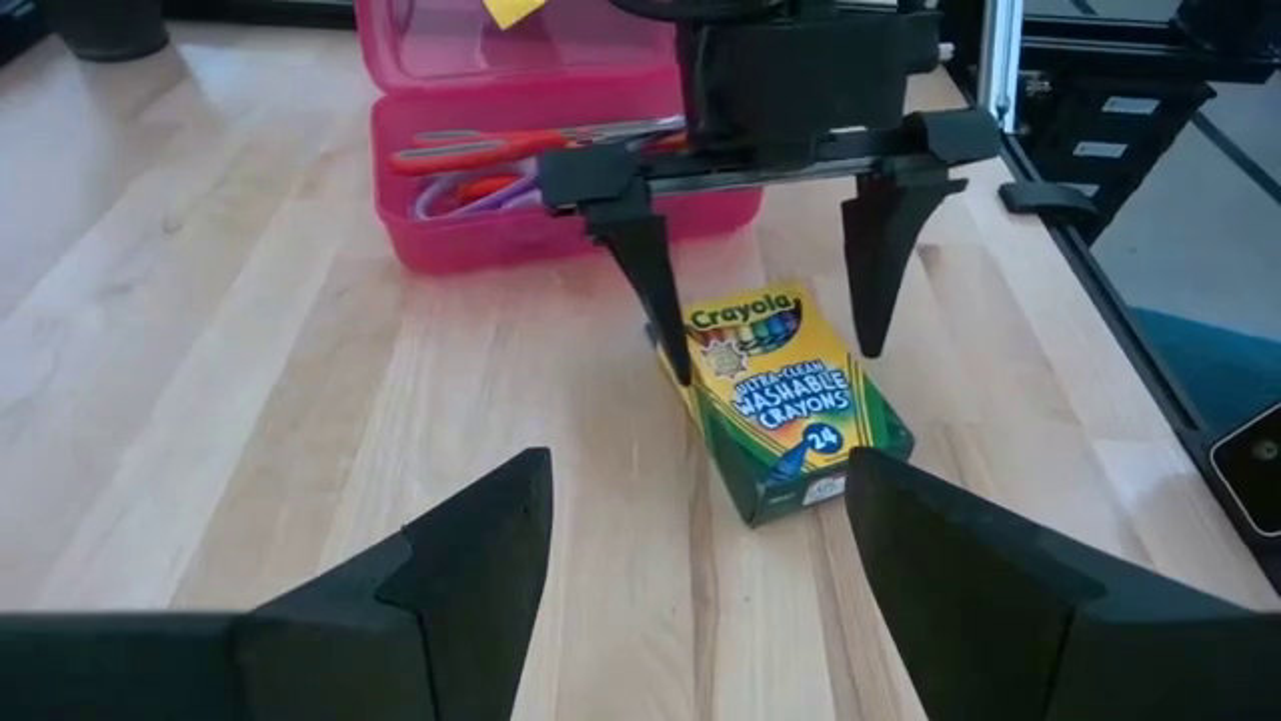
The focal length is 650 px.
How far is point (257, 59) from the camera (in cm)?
49.1
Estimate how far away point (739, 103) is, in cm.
21.9
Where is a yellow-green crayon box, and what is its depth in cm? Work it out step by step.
Location: (785, 401)
Opposite edges: (740, 293), (836, 496)
Size in pixels = √((836 − 740)² + (496 − 293)²) = 225 px
Physical size ≈ 10.0 cm
Depth = focal length × physical size / size in pixels = 650 × 10.0 / 225 = 28.9 cm
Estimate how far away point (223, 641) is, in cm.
3.6
